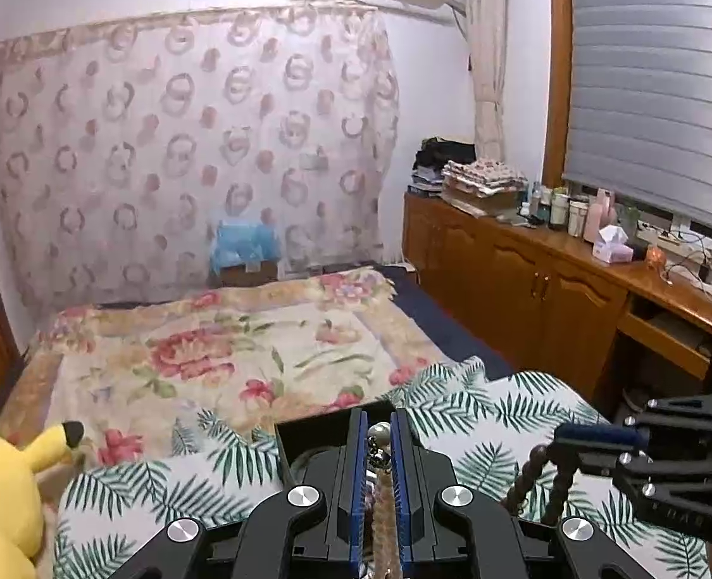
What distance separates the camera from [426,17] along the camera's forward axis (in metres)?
1.960

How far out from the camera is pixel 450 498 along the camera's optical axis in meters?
0.074

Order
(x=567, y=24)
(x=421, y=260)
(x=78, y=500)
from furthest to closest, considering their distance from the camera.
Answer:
(x=421, y=260), (x=567, y=24), (x=78, y=500)

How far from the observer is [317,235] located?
7.255 feet

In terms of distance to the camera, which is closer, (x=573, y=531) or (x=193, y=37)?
(x=573, y=531)

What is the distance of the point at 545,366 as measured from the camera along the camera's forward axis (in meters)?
1.473

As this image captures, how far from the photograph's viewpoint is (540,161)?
6.068 ft

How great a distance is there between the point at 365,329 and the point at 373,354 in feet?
0.506

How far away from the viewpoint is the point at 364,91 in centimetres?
201.2

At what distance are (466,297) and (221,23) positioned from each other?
1943mm

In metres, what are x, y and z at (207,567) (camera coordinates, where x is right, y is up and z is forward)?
(-0.031, -0.054, 0.059)

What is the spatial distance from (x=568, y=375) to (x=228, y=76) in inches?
83.51

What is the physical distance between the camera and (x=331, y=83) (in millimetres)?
1937

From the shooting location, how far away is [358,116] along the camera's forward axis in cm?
204.7

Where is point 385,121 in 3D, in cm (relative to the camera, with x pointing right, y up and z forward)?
(15.7, 97.6, 211.8)

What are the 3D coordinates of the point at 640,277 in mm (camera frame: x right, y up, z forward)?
(1008, 65, 1120)

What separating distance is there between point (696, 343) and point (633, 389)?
452 millimetres

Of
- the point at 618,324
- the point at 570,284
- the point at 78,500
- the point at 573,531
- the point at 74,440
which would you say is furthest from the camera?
the point at 570,284

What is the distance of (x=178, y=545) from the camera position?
2.29 inches

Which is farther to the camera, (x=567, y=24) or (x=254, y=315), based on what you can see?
(x=567, y=24)

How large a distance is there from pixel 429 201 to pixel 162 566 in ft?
7.242

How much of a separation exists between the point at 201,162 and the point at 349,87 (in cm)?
89.2
